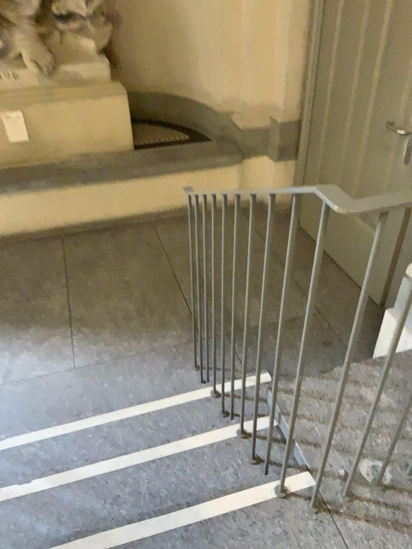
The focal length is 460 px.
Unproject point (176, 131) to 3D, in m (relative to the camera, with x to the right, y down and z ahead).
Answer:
(-0.27, -1.23, 3.96)

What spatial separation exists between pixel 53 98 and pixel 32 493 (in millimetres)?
2629

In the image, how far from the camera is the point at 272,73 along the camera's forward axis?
3.28 m

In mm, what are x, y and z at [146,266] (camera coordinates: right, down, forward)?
(-425, -49, 3193)

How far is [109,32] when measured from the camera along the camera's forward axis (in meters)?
3.37

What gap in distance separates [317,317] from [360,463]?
125 centimetres

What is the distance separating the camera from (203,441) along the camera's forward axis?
66.7 inches

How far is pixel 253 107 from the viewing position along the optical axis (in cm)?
349

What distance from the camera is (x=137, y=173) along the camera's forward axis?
3.40 meters

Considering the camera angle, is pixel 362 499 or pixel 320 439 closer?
pixel 362 499

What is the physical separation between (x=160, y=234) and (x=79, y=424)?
1.86 m

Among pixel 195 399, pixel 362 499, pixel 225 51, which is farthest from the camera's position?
pixel 225 51

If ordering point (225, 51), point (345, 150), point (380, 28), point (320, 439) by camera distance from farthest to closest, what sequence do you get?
1. point (225, 51)
2. point (345, 150)
3. point (380, 28)
4. point (320, 439)

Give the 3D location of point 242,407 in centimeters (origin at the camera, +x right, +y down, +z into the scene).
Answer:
(15, 58, 199)

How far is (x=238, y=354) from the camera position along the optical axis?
7.36ft

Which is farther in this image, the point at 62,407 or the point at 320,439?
the point at 62,407

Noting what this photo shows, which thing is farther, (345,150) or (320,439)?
(345,150)

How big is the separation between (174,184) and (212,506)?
9.00ft

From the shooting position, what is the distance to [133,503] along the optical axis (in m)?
1.52

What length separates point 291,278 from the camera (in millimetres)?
3020

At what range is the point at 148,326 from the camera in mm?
2686

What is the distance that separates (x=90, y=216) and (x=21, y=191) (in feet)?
1.78

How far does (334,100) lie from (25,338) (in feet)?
7.65
